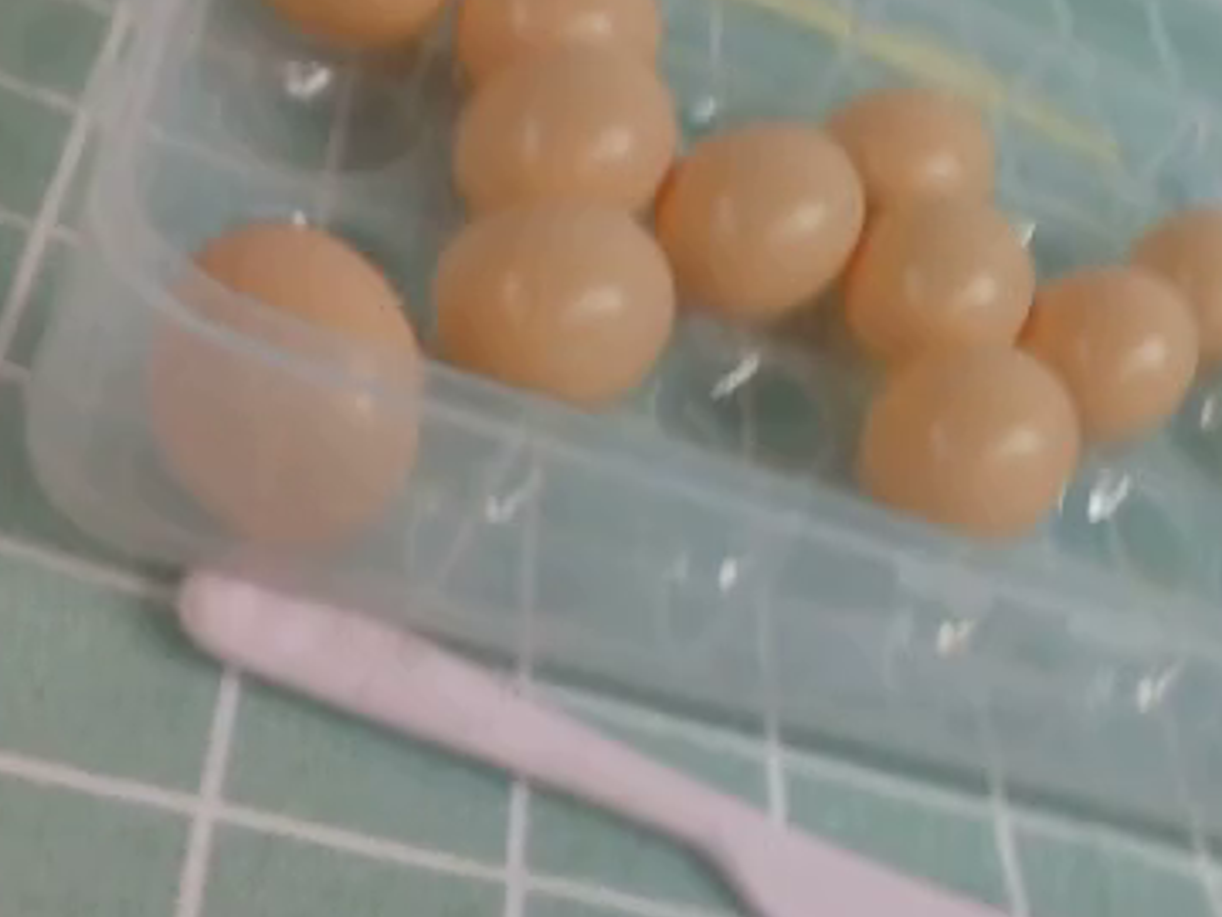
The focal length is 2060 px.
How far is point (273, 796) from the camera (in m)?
0.311
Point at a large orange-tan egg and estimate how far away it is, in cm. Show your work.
Position in the image: (551, 290)
Opposite edges: (443, 260), (671, 329)
Size in pixels = √((671 − 443)² + (329 − 260)²) = 238 px
True size ≈ 4.5 cm
Distance = focal length × true size / size in pixels = 2060 × 4.5 / 238 = 38.9 cm
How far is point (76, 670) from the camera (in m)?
0.312
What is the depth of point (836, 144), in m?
0.452
